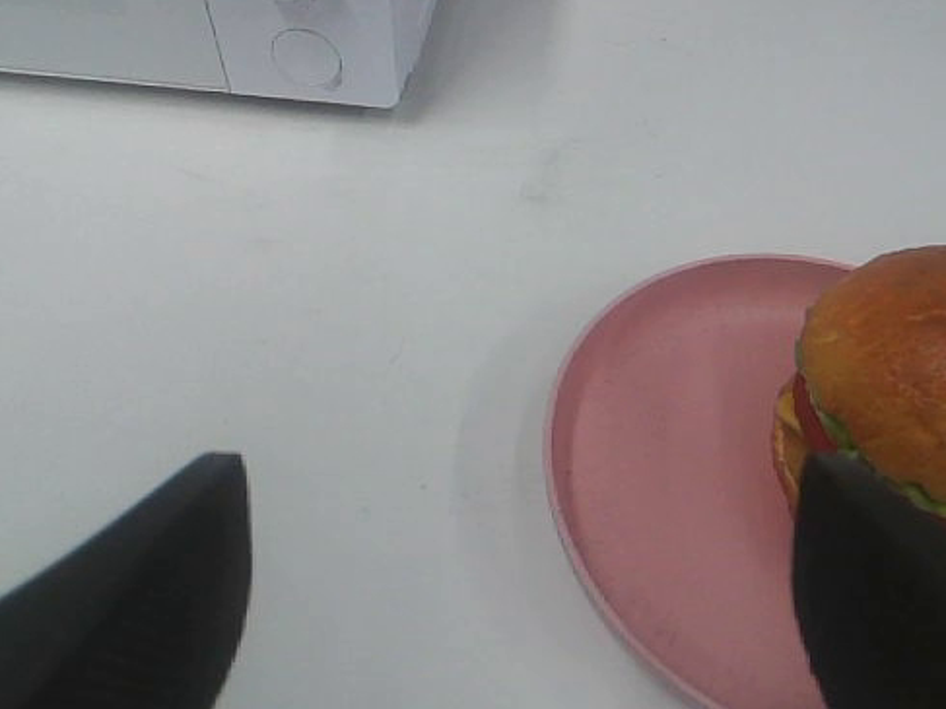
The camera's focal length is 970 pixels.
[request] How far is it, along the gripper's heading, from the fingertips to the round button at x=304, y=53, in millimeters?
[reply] 409 millimeters
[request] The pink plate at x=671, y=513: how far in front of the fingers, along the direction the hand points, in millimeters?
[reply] 220 millimeters
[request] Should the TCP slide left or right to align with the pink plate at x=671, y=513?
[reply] right
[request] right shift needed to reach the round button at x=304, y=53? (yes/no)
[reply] no
